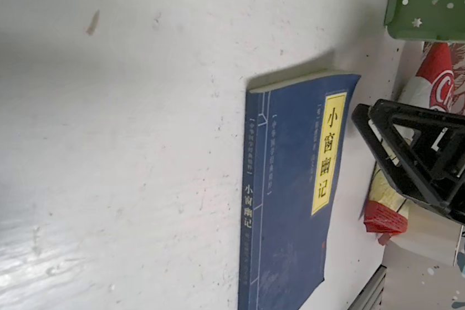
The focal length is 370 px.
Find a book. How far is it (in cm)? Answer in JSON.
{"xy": [300, 110], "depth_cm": 24.5}
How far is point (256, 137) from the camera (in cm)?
21.0
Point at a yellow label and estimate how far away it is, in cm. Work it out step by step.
Pixel: (337, 100)
Opposite edges: (320, 209), (337, 93)
Apparent span = sqrt((337 - 320)^2 + (209 - 93)^2) = 117 px
True span: about 9.0 cm
Distance = focal length * true span / apparent span = 370 * 9.0 / 117 = 28.5 cm
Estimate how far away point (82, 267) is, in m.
0.138
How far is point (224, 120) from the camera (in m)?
0.195
